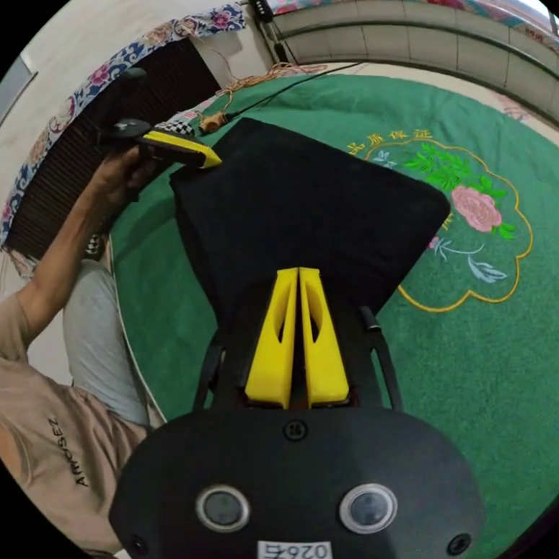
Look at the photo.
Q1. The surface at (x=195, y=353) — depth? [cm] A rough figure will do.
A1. 23 cm.

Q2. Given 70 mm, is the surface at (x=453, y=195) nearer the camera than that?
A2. Nope.

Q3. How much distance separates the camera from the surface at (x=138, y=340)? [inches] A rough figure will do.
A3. 11 in.

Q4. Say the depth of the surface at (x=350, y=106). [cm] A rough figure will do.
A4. 31 cm.

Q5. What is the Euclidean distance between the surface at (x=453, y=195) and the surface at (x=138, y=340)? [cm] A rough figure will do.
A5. 48 cm.

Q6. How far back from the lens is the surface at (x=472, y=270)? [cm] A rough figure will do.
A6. 14 cm.

